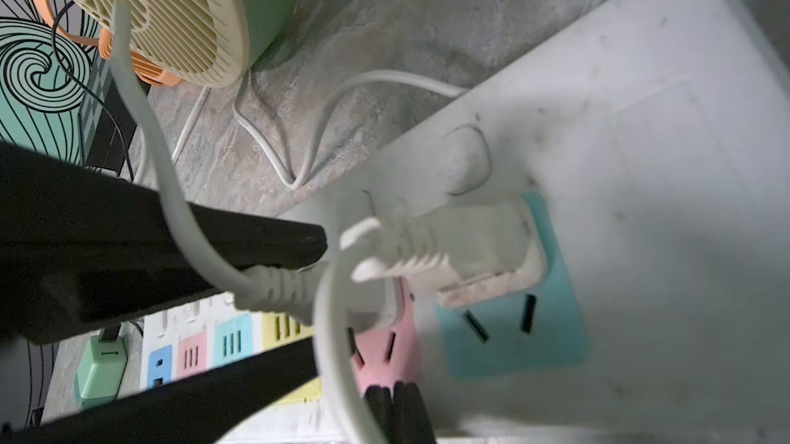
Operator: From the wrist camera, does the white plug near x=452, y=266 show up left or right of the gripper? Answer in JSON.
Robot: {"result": "right"}
